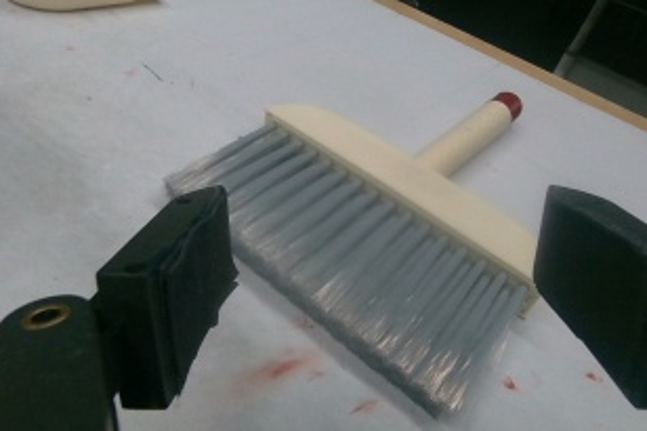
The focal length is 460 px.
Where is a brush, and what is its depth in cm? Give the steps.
Location: (398, 213)
Edges: (291, 106), (530, 304)
Apparent span = √((530 - 291)² + (304 - 106)²) = 310 px
True span ≈ 15.2 cm
Depth = focal length × true span / apparent span = 460 × 15.2 / 310 = 22.6 cm
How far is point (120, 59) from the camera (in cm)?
28.3
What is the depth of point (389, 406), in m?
0.158
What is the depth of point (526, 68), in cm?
50.3
